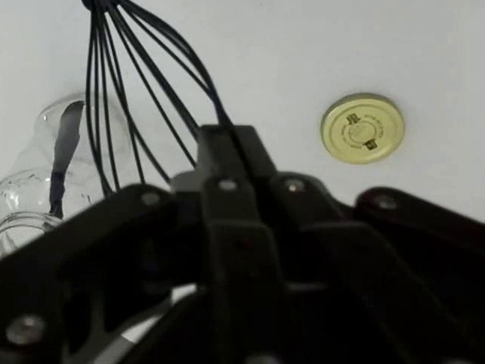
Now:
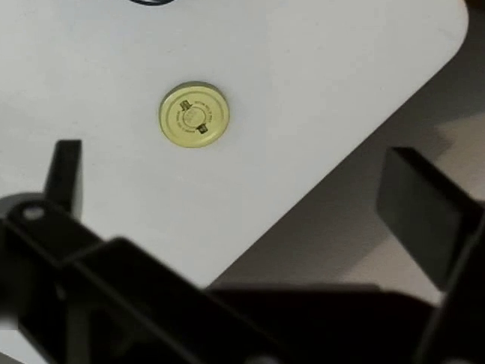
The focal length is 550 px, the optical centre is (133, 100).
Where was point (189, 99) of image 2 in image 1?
[357, 112]
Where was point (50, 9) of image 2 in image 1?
[208, 15]
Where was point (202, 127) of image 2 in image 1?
[370, 143]
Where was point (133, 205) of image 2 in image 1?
hidden
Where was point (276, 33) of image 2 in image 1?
[467, 41]
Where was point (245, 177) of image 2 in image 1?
hidden
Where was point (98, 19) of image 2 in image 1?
[259, 26]
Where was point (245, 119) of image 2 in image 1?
[420, 135]
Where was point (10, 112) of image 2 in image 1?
[160, 119]
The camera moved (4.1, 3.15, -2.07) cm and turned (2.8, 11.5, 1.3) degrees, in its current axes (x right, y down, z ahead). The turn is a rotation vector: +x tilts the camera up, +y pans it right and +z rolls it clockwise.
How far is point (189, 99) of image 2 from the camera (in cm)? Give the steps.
Same point in image 1: (357, 112)
Lens distortion: small
With the camera's turn undone = (357, 112) rotated by (-2.8, -11.5, -1.3) degrees = (237, 134)
Shift in x = 237 - 189 = 48 px
Pixels from centre = 237 - 133 = 104 px
Depth = (focal length × move right - pixels from centre × move ahead) / shift = (550 × 4.1 - 104 × (-2.07)) / 48 = (2255 - (-215.28)) / 48 = 2470.28 / 48 = 51.5 cm
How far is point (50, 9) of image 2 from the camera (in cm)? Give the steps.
Same point in image 1: (208, 15)
Lens distortion: small
With the camera's turn undone = (208, 15) rotated by (-2.8, -11.5, -1.3) degrees = (95, 42)
Shift in x = 95 - 50 = 45 px
Pixels from centre = 95 - 133 = -38 px
Depth = (focal length × move right - pixels from centre × move ahead) / shift = (550 × 4.1 - (-38) × (-2.07)) / 45 = (2255 - 78.66) / 45 = 2176.34 / 45 = 48.4 cm
